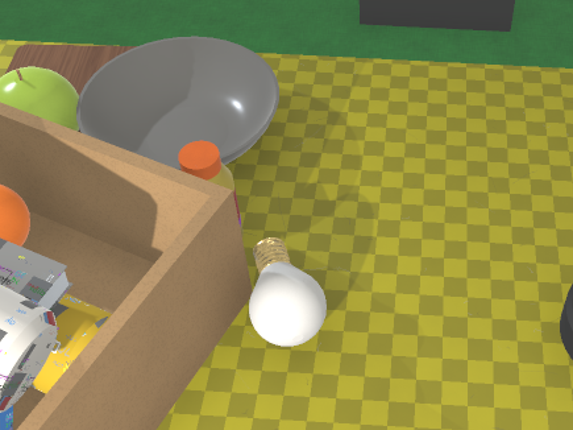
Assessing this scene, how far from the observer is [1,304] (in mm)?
476

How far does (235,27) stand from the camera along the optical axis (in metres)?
2.279

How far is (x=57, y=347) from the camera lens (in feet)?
1.818

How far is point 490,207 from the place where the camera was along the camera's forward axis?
27.04 inches

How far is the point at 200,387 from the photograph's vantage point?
0.600 meters

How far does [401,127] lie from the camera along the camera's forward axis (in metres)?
0.760

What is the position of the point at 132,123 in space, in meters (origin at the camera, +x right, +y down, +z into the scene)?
(-0.140, -0.084, 0.777)

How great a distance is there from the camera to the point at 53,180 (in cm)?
65.8

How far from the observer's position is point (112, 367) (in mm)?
501

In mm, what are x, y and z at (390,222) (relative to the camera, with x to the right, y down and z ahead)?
(88, 6, 685)

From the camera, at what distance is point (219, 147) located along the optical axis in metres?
0.754
